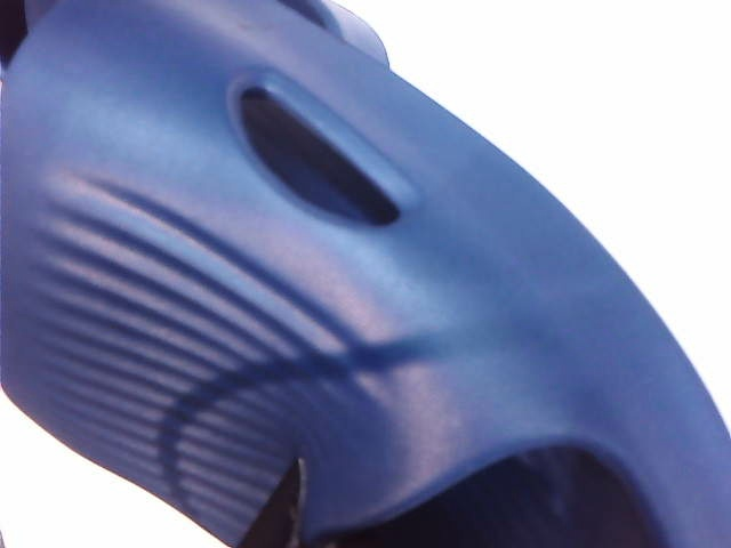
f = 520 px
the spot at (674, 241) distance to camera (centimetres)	12.6
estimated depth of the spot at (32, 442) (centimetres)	28.7
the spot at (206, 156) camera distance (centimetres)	9.8
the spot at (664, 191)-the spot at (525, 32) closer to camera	spot at (664, 191)
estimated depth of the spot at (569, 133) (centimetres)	14.4
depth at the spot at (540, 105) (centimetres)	15.0
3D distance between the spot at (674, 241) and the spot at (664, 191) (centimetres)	1.3
